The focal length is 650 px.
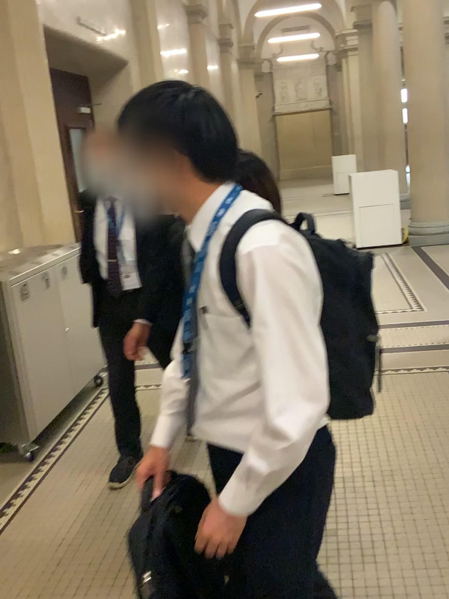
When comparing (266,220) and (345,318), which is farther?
(345,318)

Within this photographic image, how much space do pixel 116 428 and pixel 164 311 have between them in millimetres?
684

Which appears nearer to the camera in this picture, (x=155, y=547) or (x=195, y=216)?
(x=195, y=216)

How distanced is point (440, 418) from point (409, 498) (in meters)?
0.81

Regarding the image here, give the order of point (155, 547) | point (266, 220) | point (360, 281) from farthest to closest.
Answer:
point (155, 547)
point (360, 281)
point (266, 220)

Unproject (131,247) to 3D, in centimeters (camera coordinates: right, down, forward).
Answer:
(-44, -25, 310)

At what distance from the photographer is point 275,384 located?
1.19 meters

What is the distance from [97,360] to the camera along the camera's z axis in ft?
14.6

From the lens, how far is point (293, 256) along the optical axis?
1202 millimetres

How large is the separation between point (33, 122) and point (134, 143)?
3.73 m

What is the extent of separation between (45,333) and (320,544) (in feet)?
6.55

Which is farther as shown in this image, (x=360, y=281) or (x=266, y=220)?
(x=360, y=281)

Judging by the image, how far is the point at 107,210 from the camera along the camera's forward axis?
10.3 ft

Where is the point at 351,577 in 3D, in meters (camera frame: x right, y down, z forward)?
(0.45, 0.99, 2.38)

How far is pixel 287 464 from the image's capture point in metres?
1.25

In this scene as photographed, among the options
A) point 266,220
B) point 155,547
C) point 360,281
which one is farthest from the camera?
point 155,547

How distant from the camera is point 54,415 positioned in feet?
13.2

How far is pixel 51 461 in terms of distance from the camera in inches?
140

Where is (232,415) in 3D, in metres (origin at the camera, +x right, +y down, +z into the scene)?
(0.02, 0.25, 1.40)

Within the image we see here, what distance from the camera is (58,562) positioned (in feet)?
8.81

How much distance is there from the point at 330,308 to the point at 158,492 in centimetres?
60

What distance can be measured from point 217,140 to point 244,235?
0.22m

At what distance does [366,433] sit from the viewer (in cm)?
341
